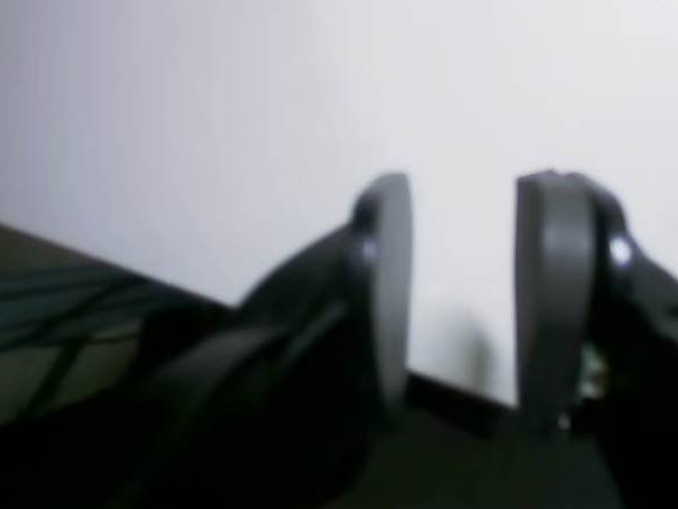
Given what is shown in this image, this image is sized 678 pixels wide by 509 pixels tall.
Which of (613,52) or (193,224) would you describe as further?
(193,224)

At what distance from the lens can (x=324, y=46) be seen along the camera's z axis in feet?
0.585

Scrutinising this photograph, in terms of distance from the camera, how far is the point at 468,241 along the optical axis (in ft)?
0.530

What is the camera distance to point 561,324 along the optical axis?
8.6 cm

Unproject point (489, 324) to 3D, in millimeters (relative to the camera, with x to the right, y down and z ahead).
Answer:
(40, 18, 160)

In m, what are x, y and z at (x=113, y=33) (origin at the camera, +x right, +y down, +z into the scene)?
(-0.067, -0.067, 0.211)

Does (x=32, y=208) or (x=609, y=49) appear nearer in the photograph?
(x=609, y=49)

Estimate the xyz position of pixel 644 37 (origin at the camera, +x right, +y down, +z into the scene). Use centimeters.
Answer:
(7.3, -5.2, 13.8)

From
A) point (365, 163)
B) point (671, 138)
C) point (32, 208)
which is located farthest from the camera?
point (32, 208)

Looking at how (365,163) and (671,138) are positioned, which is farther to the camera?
(365,163)

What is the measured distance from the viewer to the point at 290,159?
0.184 meters

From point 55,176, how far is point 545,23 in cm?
16.1

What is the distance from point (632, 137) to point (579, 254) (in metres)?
0.073

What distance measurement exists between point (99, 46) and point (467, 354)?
14.8 centimetres

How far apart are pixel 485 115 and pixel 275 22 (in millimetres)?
67

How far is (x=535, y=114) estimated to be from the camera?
0.152m

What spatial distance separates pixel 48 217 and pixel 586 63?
174 millimetres

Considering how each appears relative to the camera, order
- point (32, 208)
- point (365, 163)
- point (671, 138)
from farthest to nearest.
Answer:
point (32, 208)
point (365, 163)
point (671, 138)

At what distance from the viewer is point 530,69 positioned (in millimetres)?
152

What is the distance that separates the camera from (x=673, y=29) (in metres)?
0.135

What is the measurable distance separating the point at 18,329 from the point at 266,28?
53.1 centimetres

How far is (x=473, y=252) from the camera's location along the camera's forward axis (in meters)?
0.161

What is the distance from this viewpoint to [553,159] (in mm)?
150
